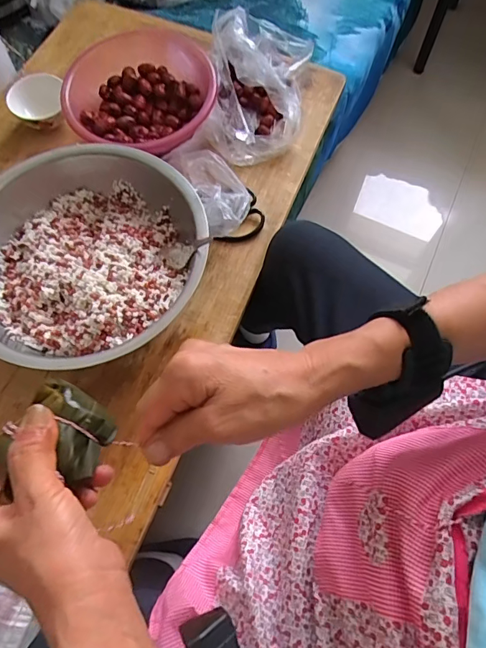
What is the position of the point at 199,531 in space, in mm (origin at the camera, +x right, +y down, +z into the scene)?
(-87, 415, 886)

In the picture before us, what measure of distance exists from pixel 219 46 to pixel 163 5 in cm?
29.4

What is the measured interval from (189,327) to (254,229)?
0.180 m

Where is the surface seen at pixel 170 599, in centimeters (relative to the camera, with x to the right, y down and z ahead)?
(-6.8, 25.9, 41.8)

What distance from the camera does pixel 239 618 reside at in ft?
1.286

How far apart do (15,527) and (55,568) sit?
37 millimetres

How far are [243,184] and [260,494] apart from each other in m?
0.430

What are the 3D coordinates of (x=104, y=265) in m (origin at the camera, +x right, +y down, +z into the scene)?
(-0.178, -0.075, 0.569)

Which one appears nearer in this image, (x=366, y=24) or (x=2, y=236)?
(x=2, y=236)

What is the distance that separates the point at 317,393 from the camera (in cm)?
26.2

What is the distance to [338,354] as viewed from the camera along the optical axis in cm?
26.9

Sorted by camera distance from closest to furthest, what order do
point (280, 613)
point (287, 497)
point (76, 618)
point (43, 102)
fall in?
point (76, 618), point (280, 613), point (287, 497), point (43, 102)

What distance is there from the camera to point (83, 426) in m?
0.309

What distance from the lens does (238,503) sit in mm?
547

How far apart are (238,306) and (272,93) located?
35.5cm

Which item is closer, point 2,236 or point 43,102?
point 2,236

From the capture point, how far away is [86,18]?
0.813m

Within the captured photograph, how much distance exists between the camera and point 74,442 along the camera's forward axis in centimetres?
30.3

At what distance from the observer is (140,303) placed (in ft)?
1.783

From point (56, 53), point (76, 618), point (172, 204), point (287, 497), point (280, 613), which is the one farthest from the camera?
point (56, 53)

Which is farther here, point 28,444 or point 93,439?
point 93,439

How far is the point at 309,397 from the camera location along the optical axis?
0.260 m

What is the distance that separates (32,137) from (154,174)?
9.81 inches
